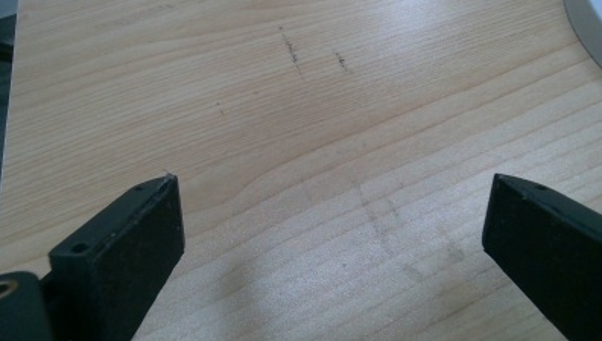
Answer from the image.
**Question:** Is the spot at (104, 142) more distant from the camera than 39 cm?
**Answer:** nope

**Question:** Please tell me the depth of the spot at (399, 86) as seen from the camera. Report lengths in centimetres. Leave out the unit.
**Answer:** 15.8

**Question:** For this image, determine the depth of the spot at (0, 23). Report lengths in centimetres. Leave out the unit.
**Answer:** 120.1

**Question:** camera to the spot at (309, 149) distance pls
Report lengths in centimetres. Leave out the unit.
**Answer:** 14.7

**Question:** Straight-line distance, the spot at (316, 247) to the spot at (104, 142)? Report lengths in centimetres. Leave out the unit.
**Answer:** 11.5

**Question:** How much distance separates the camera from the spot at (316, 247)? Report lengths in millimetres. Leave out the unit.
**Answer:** 128

